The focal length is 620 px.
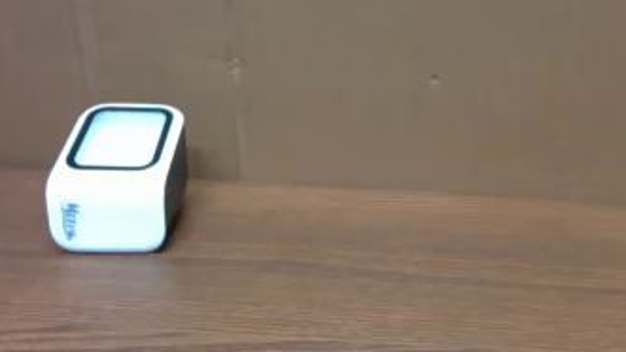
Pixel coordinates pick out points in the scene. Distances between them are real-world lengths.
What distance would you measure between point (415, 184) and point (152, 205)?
10.59 inches

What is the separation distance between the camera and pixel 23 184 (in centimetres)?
66.3

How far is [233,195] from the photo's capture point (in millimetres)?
631

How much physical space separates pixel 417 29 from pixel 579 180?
23.1cm

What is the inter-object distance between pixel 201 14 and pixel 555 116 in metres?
0.36

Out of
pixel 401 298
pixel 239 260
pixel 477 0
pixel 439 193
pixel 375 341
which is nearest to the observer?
pixel 375 341

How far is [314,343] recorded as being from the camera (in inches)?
16.07

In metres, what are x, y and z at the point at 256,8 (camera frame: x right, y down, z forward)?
(-0.050, -0.157, 0.605)

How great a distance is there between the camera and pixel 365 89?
0.62 meters

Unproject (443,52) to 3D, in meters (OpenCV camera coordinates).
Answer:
(0.127, -0.120, 0.589)

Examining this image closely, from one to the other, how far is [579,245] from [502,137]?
0.14 m

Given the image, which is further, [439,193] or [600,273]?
[439,193]

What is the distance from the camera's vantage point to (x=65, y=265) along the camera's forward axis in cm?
50.8

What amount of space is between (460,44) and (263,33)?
0.19 metres

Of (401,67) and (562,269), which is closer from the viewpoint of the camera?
(562,269)

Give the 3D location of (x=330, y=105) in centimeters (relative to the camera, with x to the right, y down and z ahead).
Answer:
(2.0, -7.1, 62.7)

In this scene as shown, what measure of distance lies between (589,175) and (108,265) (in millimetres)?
462

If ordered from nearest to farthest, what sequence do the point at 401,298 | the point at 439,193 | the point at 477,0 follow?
the point at 401,298 < the point at 477,0 < the point at 439,193

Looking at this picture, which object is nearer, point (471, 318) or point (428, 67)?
point (471, 318)

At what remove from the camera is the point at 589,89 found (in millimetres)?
577

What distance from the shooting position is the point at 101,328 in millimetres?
432

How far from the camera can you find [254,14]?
23.92 inches

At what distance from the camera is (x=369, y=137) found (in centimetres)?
63.2
